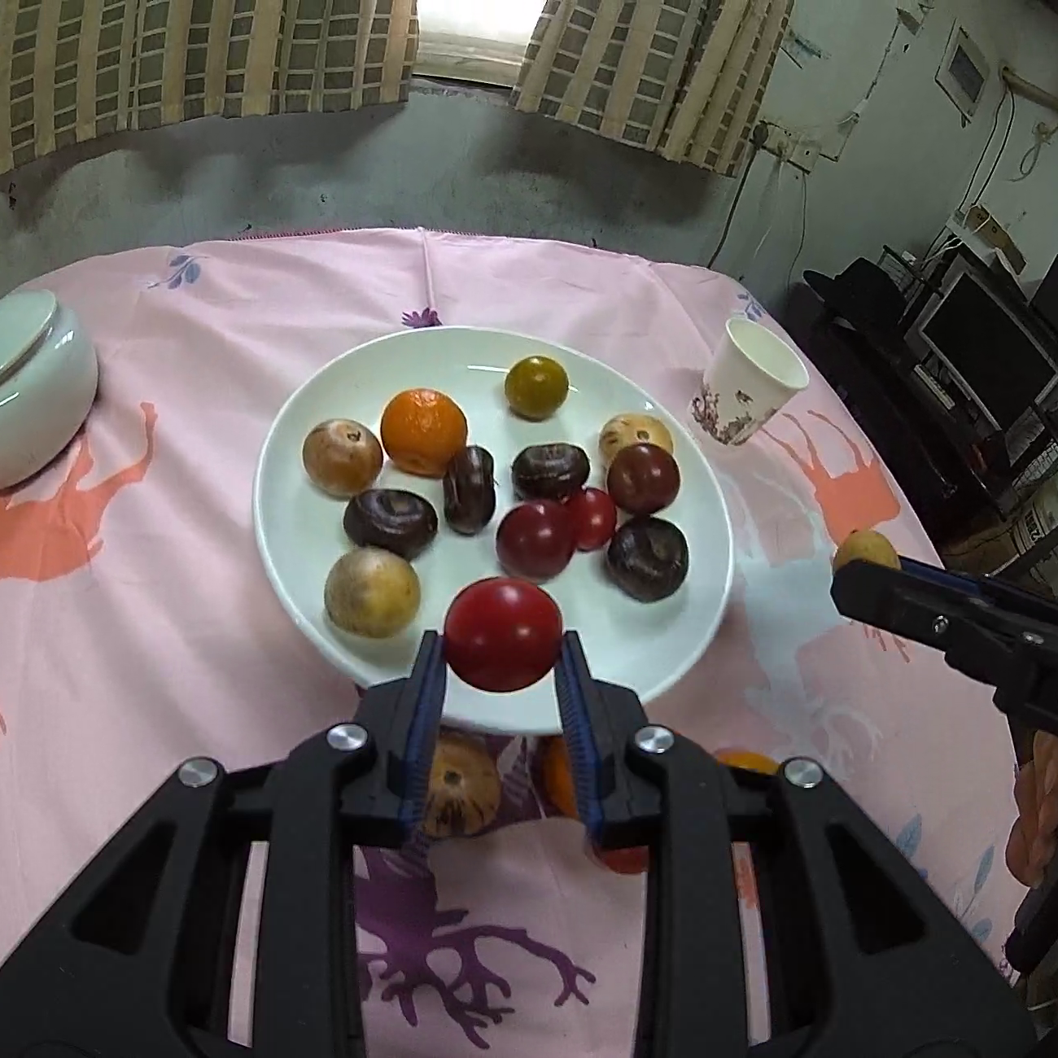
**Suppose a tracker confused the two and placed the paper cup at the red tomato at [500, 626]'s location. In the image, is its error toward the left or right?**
left

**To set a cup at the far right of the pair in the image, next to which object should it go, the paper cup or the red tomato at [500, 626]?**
the paper cup

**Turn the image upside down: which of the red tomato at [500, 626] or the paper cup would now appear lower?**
the paper cup

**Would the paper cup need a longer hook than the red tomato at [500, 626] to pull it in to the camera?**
yes

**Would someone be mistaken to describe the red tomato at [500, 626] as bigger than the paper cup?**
yes

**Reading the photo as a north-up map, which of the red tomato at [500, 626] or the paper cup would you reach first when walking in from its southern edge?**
the red tomato

